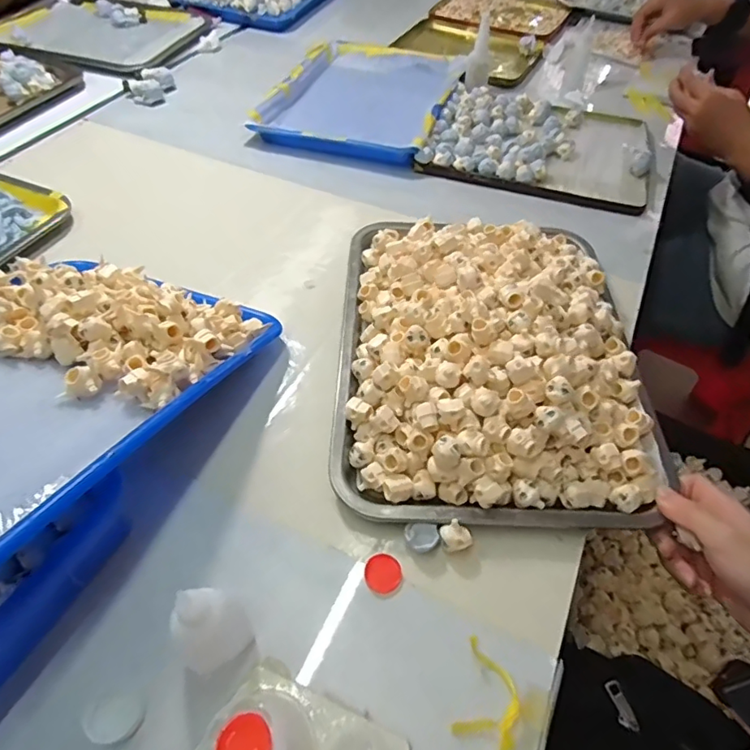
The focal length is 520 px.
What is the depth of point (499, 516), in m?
0.42
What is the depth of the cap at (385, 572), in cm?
35.8
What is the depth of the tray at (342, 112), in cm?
78.4
